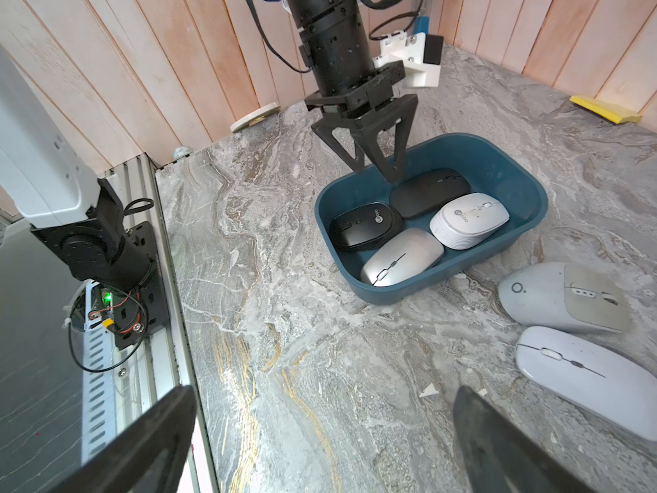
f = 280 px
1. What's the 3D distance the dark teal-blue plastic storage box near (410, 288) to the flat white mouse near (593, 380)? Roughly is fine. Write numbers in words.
seventeen centimetres
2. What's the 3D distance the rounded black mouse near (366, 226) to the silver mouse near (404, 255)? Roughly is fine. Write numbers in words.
six centimetres
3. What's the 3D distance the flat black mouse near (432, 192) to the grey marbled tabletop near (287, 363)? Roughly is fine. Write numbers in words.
twenty-eight centimetres
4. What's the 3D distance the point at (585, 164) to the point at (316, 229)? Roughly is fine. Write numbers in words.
forty centimetres
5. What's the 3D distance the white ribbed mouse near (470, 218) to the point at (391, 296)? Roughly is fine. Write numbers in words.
fourteen centimetres
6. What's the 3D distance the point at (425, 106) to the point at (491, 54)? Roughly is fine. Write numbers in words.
twenty-one centimetres
